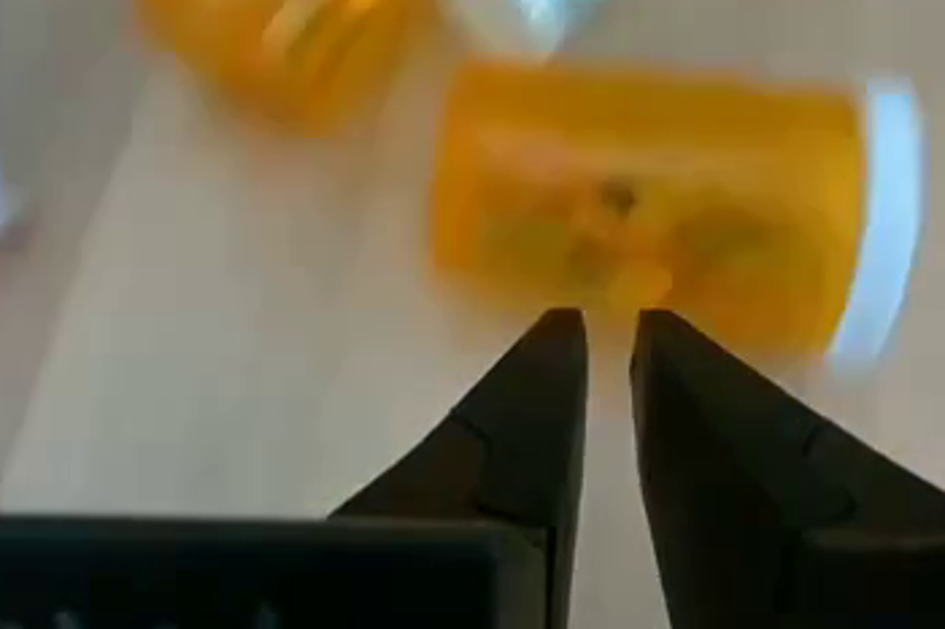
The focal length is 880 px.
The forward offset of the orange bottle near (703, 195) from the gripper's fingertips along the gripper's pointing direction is 2.2 centimetres.
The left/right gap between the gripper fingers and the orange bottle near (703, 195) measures 1.5 centimetres to the right.
